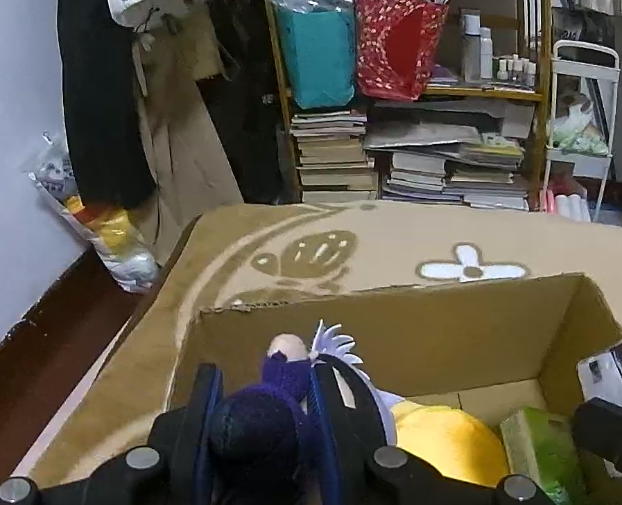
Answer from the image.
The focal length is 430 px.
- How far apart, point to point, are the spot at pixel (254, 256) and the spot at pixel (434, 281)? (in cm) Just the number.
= 21.0
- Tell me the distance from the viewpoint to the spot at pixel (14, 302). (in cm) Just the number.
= 92.5
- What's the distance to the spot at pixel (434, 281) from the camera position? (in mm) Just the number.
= 409
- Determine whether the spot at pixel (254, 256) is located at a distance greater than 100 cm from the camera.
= No
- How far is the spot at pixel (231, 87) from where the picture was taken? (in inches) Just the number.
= 42.4
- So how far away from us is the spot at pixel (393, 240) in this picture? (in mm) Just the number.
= 479
